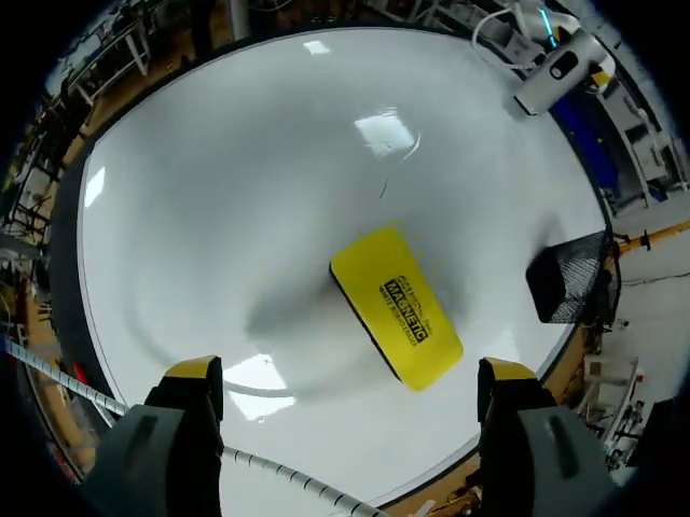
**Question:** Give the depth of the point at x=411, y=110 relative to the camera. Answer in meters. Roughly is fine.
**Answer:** Approximately 0.20 m.

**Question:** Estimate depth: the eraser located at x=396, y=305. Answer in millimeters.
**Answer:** I'd say 139 mm.

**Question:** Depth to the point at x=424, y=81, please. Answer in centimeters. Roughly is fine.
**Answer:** Roughly 21 cm from the viewpoint.

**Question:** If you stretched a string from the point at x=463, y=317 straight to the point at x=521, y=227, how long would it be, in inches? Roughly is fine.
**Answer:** Straight line: 5 in.

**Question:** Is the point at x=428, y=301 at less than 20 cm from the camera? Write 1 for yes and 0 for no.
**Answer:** 1

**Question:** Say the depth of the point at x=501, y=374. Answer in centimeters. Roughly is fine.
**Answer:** Looks like 7 cm.

